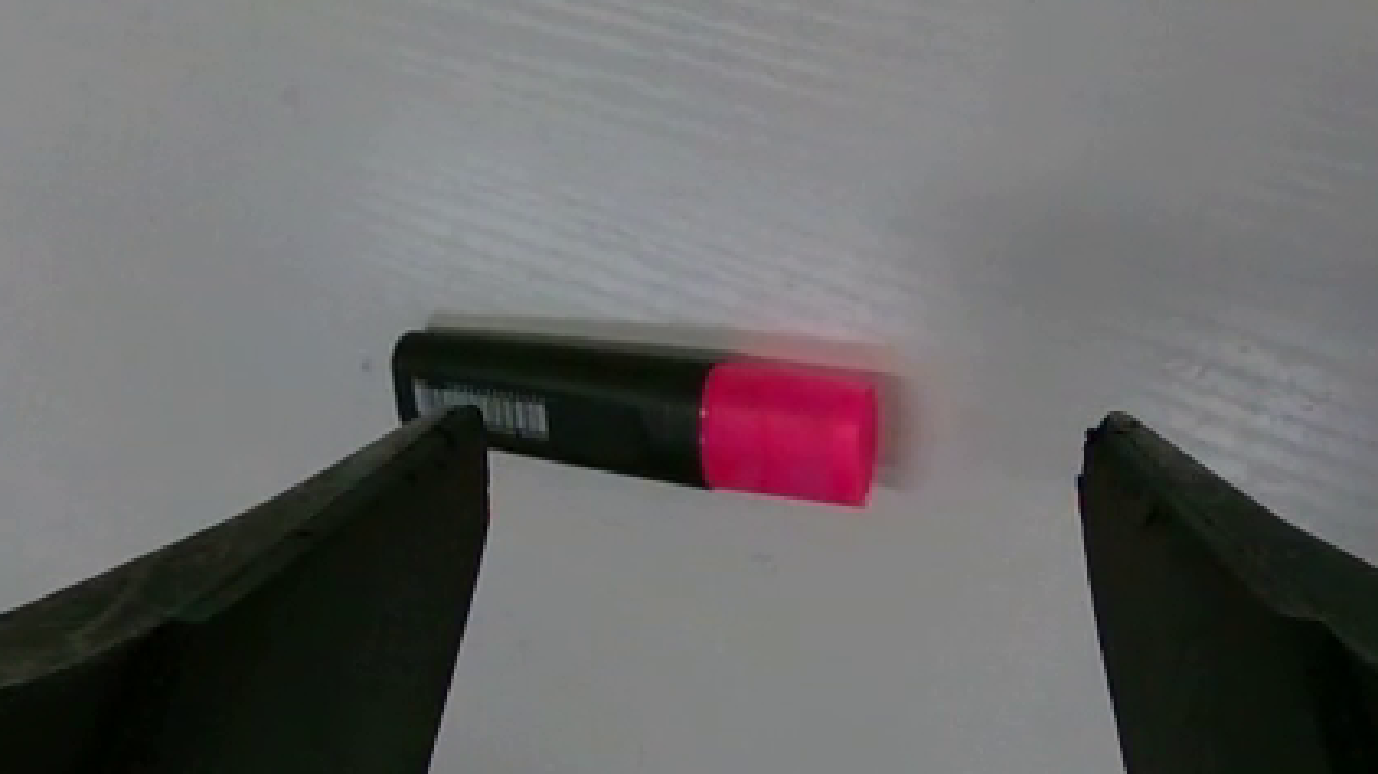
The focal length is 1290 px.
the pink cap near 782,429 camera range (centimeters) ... 24.7
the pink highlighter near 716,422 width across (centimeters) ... 2.5
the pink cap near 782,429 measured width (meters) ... 0.035
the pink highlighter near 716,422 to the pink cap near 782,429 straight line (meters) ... 0.013
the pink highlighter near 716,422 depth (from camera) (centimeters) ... 25.0
